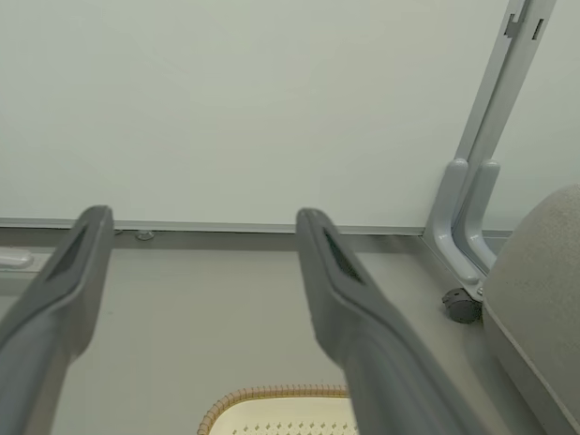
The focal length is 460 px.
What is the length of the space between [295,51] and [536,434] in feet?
2.162

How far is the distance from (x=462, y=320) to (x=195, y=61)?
64.8cm

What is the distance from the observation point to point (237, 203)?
875mm

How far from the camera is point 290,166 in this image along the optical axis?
2.826ft

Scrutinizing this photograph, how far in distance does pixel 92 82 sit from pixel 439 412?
0.738 metres

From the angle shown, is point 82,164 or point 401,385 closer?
point 401,385

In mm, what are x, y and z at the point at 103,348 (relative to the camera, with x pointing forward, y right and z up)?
(677, -283, -204)

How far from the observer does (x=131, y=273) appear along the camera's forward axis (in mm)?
834

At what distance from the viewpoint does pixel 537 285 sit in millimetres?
674

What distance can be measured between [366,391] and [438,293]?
924mm

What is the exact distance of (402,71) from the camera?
820 millimetres

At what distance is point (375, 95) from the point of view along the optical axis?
2.720ft

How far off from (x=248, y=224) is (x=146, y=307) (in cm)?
25.5

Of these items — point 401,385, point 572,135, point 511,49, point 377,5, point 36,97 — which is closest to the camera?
point 401,385

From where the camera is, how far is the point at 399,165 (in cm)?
91.9

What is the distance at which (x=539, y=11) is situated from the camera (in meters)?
0.827

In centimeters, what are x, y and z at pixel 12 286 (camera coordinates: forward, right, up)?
(73.4, -48.1, -12.4)

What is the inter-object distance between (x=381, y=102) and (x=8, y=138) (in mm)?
641

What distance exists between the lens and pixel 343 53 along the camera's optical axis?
30.52 inches

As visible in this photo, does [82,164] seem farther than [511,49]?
No

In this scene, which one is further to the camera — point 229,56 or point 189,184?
point 189,184

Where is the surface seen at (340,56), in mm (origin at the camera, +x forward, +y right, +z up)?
(777, 81, 263)

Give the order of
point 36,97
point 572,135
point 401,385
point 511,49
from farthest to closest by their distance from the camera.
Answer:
point 572,135, point 511,49, point 36,97, point 401,385
